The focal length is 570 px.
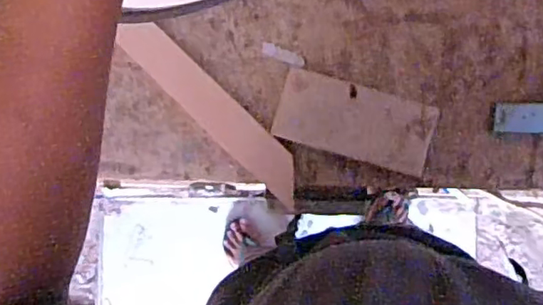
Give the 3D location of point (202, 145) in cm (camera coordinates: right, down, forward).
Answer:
(-8.5, -0.8, 70.2)

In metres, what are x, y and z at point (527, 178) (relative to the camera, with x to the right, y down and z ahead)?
(0.310, 0.031, 0.691)

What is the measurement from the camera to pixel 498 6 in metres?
0.70

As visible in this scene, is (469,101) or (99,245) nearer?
(469,101)

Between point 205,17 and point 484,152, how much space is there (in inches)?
14.92

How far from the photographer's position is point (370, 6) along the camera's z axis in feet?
2.31

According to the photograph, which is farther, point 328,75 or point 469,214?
point 469,214

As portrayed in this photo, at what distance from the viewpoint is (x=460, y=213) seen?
1.43m

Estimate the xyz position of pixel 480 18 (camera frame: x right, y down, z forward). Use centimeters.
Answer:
(25.6, -16.5, 70.0)

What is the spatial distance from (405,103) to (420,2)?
12.8cm

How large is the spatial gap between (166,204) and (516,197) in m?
0.88

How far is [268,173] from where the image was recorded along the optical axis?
69.8 centimetres

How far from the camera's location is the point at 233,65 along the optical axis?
70.8cm

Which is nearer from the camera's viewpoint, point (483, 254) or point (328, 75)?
point (328, 75)

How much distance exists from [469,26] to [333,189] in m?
0.26

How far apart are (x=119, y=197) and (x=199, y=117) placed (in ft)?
2.58

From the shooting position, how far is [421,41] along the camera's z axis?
0.70m

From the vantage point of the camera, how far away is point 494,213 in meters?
1.42

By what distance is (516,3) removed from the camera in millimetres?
695

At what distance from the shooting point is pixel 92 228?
4.641 feet

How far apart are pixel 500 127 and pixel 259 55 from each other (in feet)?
1.01
